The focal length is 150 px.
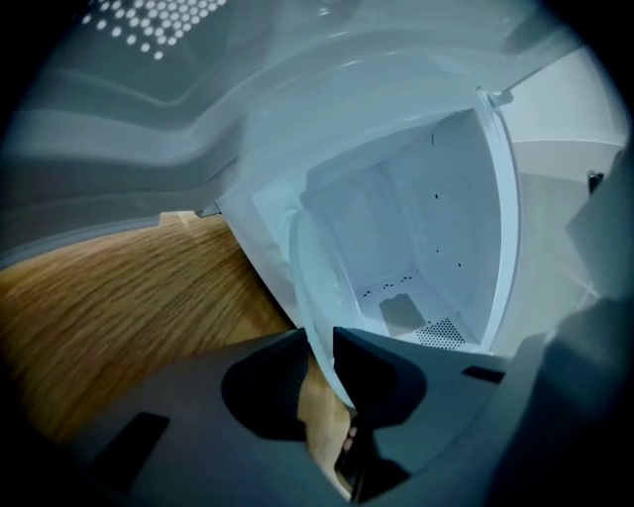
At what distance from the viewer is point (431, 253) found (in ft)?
0.830

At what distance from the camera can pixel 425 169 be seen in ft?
0.535

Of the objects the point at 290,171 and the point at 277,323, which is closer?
the point at 290,171

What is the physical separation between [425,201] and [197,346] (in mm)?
314

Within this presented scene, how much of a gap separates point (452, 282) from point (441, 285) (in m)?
0.038

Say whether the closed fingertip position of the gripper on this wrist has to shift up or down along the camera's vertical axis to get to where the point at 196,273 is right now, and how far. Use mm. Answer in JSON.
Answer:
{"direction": "up", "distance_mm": 40}

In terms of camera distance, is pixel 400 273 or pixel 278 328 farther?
pixel 400 273

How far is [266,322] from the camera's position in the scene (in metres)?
0.123

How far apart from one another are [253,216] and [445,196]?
228mm

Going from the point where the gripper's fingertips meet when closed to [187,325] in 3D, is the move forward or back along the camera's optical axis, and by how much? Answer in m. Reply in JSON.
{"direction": "back", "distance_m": 0.047}

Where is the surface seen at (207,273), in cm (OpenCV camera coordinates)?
(-7.6, 1.4, 8.9)

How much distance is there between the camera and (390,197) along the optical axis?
0.966ft

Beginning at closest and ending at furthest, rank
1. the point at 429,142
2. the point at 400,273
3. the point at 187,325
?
the point at 187,325
the point at 429,142
the point at 400,273

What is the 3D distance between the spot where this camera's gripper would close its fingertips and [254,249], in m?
0.079

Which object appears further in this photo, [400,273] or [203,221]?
[400,273]

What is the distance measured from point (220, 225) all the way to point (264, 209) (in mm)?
51

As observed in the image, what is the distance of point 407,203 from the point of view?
10.32 inches

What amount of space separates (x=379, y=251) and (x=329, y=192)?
180 millimetres

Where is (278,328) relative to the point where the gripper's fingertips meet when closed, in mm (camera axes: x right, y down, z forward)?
(-46, 19, 23)

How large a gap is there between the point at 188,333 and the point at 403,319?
30.6 centimetres

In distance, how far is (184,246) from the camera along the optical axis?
79 millimetres

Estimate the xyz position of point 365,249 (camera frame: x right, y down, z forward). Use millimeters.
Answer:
(111, -11, 349)

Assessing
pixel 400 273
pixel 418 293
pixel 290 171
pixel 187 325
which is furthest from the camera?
pixel 400 273

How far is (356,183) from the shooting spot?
29.7cm

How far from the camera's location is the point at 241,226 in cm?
9.6

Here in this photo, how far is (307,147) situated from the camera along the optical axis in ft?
0.241

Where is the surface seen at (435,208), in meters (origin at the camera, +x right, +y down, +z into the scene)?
(0.181, -0.070, 0.193)
